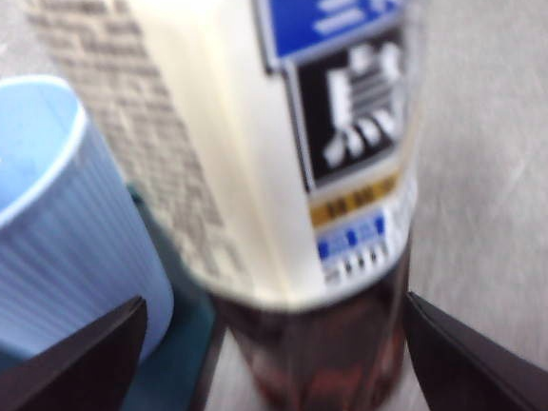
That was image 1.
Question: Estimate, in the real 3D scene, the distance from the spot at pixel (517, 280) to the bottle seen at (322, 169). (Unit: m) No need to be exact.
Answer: 0.16 m

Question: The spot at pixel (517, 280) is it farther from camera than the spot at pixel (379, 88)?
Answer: yes

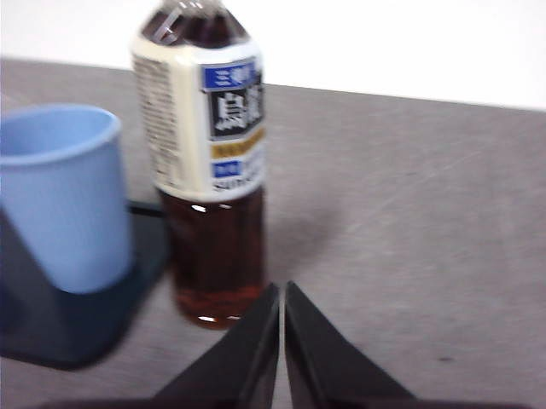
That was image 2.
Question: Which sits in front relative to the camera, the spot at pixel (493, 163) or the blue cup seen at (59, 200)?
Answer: the blue cup seen at (59, 200)

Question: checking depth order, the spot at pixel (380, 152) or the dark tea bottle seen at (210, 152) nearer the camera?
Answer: the dark tea bottle seen at (210, 152)

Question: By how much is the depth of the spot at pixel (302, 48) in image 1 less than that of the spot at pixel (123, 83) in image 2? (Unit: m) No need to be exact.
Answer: 0.60 m

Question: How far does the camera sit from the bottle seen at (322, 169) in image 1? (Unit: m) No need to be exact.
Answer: 0.08 m

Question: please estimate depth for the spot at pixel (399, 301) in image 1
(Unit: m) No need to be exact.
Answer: 0.15 m

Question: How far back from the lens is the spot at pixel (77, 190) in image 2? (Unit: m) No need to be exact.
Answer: 0.22 m

